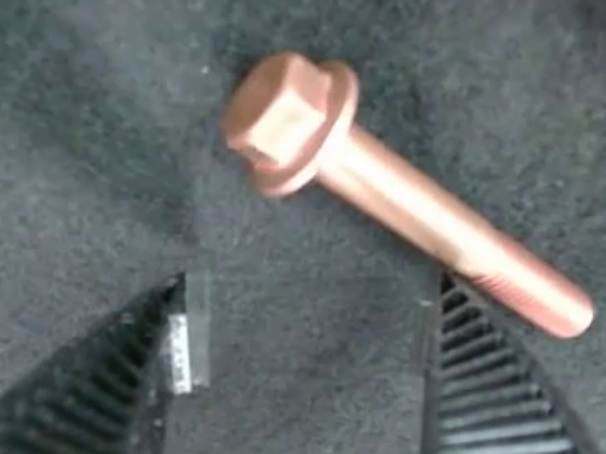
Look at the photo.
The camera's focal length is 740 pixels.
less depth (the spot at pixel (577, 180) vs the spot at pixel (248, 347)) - the spot at pixel (577, 180)
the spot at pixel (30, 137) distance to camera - 12.9 centimetres
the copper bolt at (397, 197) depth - 11.9 centimetres
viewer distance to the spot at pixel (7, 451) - 8.5 centimetres
